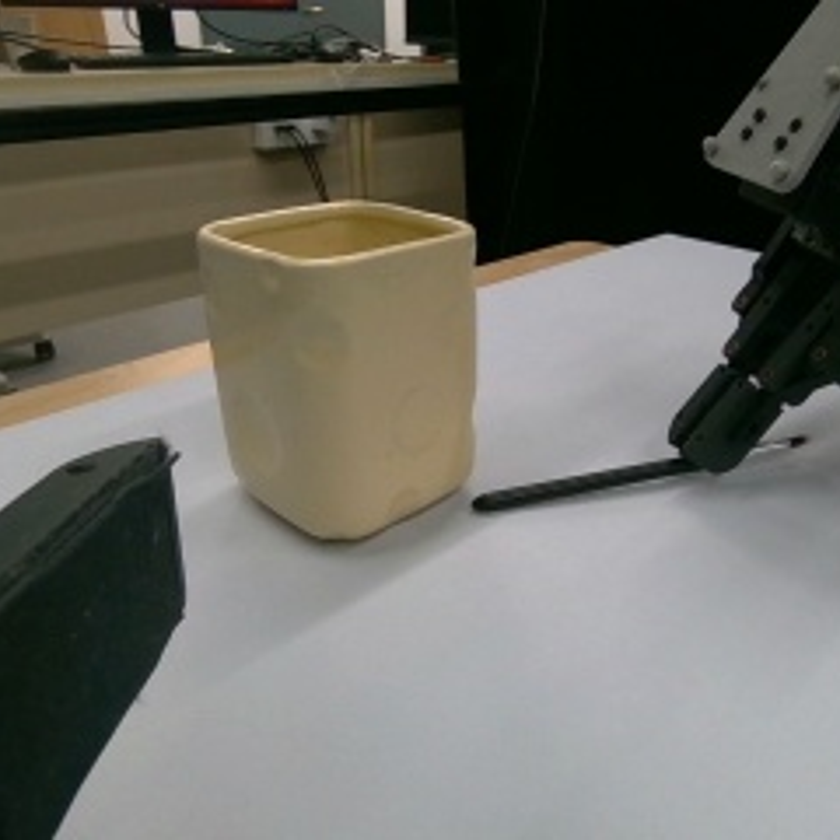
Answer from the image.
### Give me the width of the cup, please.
Maybe 9.7 centimeters.

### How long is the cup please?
Maybe 13.8 centimeters.

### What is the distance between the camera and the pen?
Somewhere near 31.7 centimeters.

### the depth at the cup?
Maybe 24.8 centimeters.

